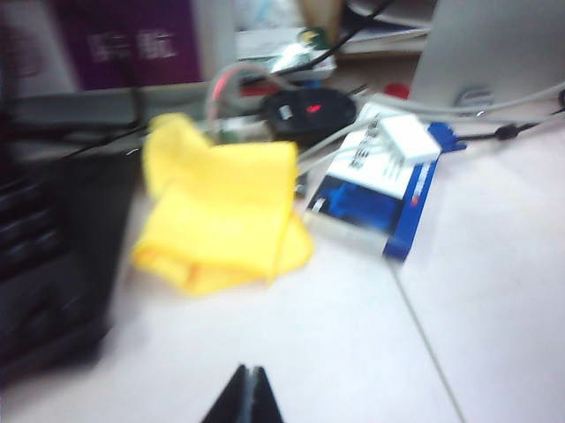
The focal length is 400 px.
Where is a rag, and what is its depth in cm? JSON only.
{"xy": [222, 204], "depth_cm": 34.9}
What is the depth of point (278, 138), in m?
0.404
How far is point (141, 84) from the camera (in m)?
0.366
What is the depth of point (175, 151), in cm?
35.1
